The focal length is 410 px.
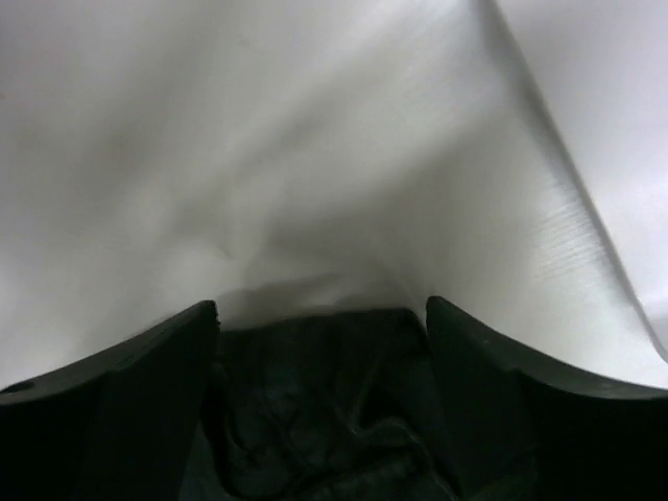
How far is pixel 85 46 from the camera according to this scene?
0.15 meters

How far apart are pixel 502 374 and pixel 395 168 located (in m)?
0.08

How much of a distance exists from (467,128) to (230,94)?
0.08 m

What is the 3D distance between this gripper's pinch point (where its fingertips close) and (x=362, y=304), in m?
0.02

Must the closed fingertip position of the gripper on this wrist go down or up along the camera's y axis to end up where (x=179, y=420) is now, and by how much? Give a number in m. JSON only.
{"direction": "down", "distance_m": 0.026}

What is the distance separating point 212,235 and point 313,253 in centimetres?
4.6

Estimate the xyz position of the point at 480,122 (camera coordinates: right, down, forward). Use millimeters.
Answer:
(43, -39, 123)

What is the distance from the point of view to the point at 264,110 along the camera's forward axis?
142 millimetres

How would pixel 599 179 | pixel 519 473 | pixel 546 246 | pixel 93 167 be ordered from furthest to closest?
pixel 93 167
pixel 546 246
pixel 599 179
pixel 519 473

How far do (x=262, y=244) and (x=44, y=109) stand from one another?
11.0cm

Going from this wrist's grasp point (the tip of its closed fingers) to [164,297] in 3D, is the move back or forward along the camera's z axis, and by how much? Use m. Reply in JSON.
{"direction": "forward", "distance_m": 0.051}

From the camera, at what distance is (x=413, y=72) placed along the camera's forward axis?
0.12 m

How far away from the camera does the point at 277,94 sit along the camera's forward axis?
138mm

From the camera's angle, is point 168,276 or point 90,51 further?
point 168,276

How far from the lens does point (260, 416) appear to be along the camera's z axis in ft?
0.58

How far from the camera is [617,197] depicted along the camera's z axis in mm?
107

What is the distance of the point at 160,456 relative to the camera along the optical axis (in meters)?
0.10

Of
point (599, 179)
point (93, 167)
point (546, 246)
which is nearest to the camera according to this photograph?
point (599, 179)

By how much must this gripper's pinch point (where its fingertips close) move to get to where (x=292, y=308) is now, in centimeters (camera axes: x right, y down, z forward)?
(-1.4, 0.5, 2.8)

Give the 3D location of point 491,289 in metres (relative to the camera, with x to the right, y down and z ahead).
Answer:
(0.054, 0.013, 0.146)

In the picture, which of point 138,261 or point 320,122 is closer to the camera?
point 320,122

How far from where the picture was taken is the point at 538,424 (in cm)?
6.4

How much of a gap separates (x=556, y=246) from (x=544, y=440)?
0.280 feet

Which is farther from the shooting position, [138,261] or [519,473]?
[138,261]

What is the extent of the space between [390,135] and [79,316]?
20.4cm

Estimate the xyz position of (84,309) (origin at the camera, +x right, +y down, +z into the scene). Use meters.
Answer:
(-0.141, 0.032, 0.225)

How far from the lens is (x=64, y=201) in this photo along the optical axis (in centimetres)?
19.2
